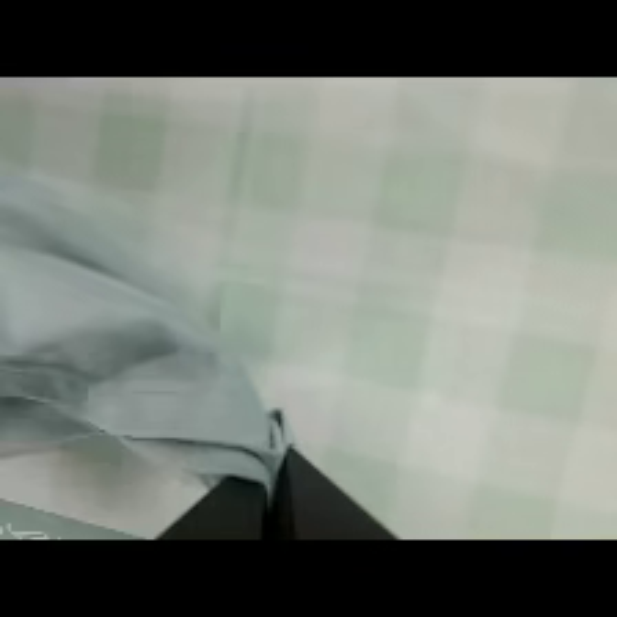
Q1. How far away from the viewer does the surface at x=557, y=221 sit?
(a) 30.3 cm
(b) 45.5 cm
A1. a

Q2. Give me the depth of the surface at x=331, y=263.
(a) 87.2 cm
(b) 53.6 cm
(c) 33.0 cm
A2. c

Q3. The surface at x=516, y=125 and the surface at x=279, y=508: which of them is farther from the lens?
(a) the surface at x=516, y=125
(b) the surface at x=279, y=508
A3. a

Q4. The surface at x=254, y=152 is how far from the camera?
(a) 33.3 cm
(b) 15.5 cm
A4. a

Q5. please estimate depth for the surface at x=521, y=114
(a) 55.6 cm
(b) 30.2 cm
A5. b

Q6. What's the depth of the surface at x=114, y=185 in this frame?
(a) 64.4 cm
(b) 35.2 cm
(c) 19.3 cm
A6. b

